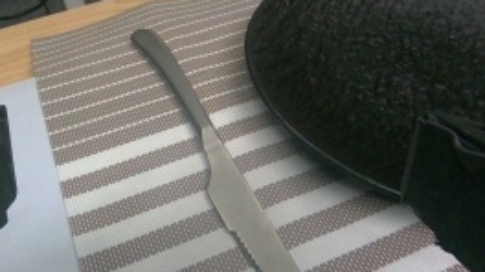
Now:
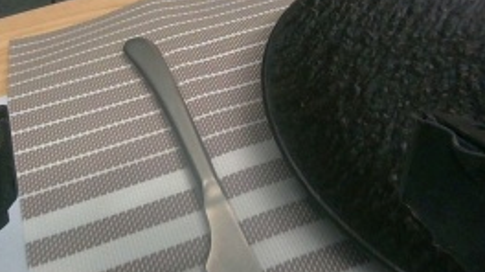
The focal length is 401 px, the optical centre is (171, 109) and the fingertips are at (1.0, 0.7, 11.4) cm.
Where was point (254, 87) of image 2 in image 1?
[241, 62]
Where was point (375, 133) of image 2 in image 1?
[337, 88]
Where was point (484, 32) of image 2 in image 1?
[422, 14]
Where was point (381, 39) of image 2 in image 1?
[340, 22]
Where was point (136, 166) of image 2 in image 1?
[147, 123]
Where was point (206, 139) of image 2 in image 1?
[203, 101]
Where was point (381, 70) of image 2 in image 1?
[341, 44]
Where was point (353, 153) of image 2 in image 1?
[320, 102]
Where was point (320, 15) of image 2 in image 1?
[291, 5]
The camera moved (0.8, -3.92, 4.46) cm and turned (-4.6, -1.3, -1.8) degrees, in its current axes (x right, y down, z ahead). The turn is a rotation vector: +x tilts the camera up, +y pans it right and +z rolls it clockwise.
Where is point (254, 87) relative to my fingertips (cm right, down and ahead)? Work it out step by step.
Match in image 1: (241, 62)
Lens distortion: small
Corrected for the turn = (241, 62) rotated by (4.6, 1.3, 1.8) degrees = (253, 31)
Disparity in y = 31 − 87 = -56 px
Pixels from centre = 31 − 109 = -78 px
Depth = (focal length × move down − pixels from centre × move ahead) ÷ disparity = (401 × (-3.92) − (-78) × 4.46) ÷ (-56) = (-1571.92 − (-347.88)) ÷ (-56) = -1224.04 ÷ (-56) = 21.9 cm
Right of the camera = (x − centre x) × depth ÷ focal length = (254 − 171) × 21.9 ÷ 401 = 4.5 cm
Down from the camera = (y − centre y) × depth ÷ focal length = (87 − 109) × 21.9 ÷ 401 = -1.2 cm
Offset = (right, down, depth) − fingertips = (4.5, -1.2, 21.9) − (1.0, 0.7, 11.4) = (3.5, -1.9, 10.5) cm
Would closing now pinch that exact spot? no
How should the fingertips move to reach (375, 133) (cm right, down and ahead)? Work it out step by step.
Match in image 1: (337, 88)
Lens distortion: small
Corrected for the turn = (337, 88) rotated by (4.6, 1.3, 1.8) degrees = (350, 61)
Disparity in y = 61 − 133 = -72 px
Pixels from centre = 61 − 109 = -48 px
Depth = (focal length × move down − pixels from centre × move ahead) ÷ disparity = (401 × (-3.92) − (-48) × 4.46) ÷ (-72) = (-1571.92 − (-214.08)) ÷ (-72) = -1357.84 ÷ (-72) = 18.9 cm
Right of the camera = (x − centre x) × depth ÷ focal length = (375 − 171) × 18.9 ÷ 401 = 9.6 cm
Down from the camera = (y − centre y) × depth ÷ focal length = (133 − 109) × 18.9 ÷ 401 = 1.1 cm
Offset = (right, down, depth) − fingertips = (9.6, 1.1, 18.9) − (1.0, 0.7, 11.4) = (8.6, 0.4, 7.5) cm
Would closing now pinch that exact spot? no
